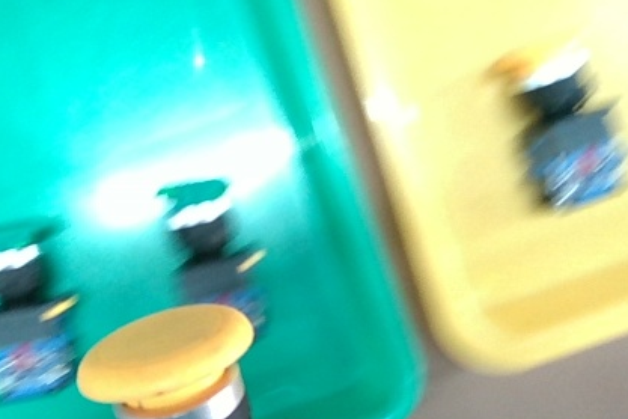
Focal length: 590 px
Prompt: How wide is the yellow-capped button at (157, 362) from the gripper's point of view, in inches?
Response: 1.6 inches.

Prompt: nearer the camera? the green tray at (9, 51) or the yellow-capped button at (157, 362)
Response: The yellow-capped button.

